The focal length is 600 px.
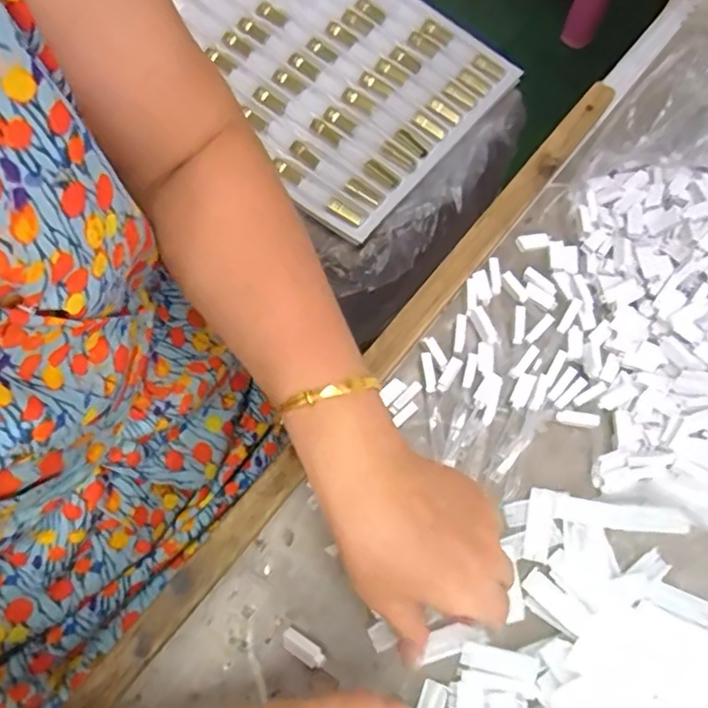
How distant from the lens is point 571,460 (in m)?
0.38

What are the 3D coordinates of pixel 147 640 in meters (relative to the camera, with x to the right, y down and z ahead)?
(-0.106, 0.147, 0.310)

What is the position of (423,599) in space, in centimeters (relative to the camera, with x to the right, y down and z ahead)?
(3.3, 11.6, 28.4)

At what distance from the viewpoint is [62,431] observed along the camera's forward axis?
10.51 inches

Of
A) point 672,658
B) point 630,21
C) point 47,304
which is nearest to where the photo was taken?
point 47,304

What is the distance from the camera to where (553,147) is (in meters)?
0.43

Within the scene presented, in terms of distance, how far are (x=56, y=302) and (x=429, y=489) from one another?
18.5 cm

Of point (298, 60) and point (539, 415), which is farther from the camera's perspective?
point (298, 60)

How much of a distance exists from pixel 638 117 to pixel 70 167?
0.37 meters

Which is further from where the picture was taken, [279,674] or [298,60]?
[298,60]

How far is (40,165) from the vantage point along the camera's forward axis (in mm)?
216

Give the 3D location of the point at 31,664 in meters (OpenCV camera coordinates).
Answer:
(-0.194, 0.187, 0.365)

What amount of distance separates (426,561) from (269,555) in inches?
4.35

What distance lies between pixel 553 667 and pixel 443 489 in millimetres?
126

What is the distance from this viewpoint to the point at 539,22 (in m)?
1.51

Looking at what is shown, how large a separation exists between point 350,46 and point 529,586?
0.63m

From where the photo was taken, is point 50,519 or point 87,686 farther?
point 50,519

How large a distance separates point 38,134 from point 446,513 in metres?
0.23

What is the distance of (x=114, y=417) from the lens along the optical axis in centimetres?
33.9

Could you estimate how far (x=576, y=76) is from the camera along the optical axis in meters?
1.48

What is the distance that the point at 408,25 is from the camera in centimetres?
75.1

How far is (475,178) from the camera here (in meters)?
0.69

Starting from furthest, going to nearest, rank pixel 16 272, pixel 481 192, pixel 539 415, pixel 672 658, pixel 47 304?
1. pixel 481 192
2. pixel 539 415
3. pixel 672 658
4. pixel 47 304
5. pixel 16 272
